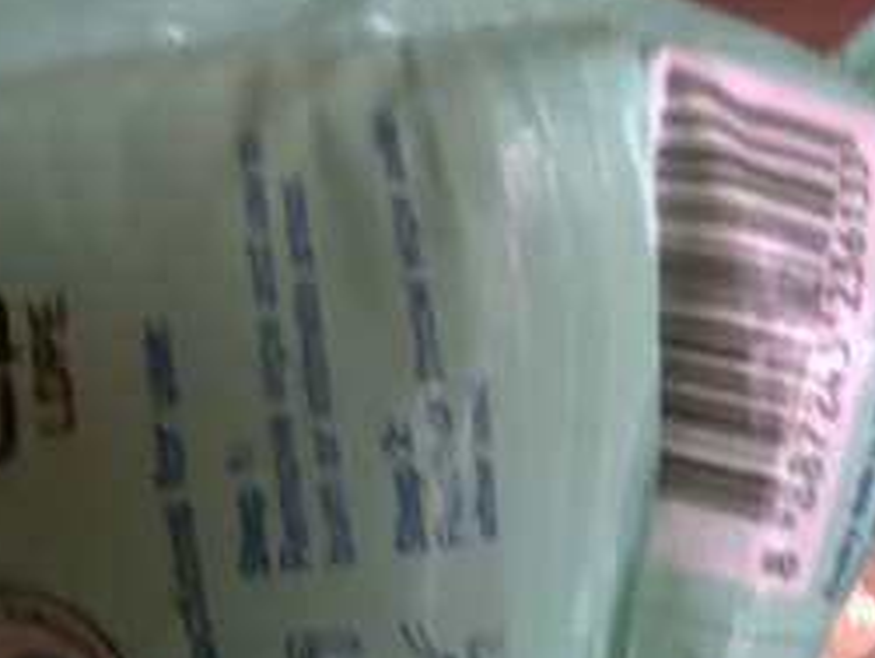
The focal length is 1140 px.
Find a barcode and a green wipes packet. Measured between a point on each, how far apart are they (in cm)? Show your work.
Barcode: at (768, 155), depth ≈ 6.7 cm
Green wipes packet: at (386, 288), depth ≈ 6.4 cm
Gap in the image plane ≈ 2.4 cm
Depth gap = 6.7 - 6.4 = 0.3 cm
Straight-line distance = √(gap in the image plane² + depth gap²) = √(2.4² + 0.3²) = 2.4 cm
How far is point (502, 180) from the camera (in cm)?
6.4
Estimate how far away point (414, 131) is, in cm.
6.4
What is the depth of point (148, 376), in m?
0.064
